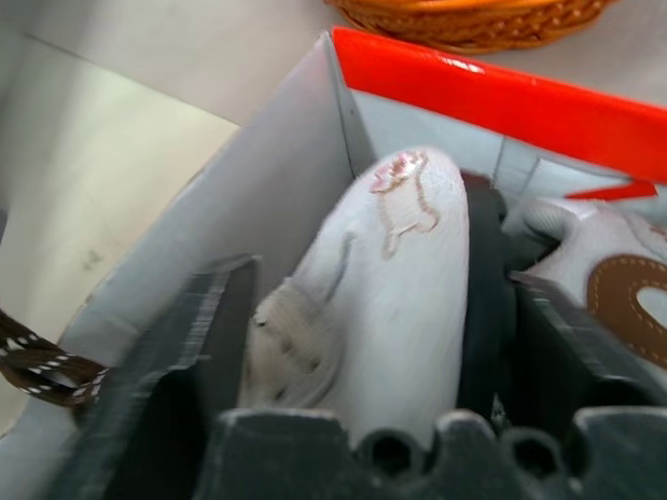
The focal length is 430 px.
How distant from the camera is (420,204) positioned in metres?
0.096

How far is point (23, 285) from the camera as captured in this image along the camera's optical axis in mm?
208

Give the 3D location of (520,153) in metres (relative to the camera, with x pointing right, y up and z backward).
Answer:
(0.060, 0.031, -0.136)

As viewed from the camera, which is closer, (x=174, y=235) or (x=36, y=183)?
(x=174, y=235)

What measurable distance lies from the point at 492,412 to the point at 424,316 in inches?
0.89

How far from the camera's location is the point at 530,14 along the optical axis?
20.0 centimetres

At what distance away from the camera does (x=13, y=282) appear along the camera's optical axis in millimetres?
209

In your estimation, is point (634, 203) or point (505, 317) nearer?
point (505, 317)

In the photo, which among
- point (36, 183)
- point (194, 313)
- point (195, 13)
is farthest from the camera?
point (195, 13)

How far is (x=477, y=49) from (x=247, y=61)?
143 mm

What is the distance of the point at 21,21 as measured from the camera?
0.340 m

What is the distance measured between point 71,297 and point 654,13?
0.338 m

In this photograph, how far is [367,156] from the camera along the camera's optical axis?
176 millimetres

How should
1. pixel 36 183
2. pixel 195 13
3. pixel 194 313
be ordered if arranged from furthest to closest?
pixel 195 13, pixel 36 183, pixel 194 313

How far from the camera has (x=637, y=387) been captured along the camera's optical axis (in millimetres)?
63

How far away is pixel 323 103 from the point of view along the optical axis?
0.513ft

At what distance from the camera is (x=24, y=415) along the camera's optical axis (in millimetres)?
99

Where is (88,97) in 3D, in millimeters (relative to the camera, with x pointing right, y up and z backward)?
(-163, 102, -280)

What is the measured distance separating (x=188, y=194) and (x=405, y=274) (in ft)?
0.227

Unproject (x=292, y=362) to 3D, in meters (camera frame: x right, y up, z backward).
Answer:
(-0.009, -0.026, -0.098)

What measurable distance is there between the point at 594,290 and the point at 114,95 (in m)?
0.293

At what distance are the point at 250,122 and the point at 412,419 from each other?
0.099 meters

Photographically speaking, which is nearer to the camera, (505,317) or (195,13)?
(505,317)
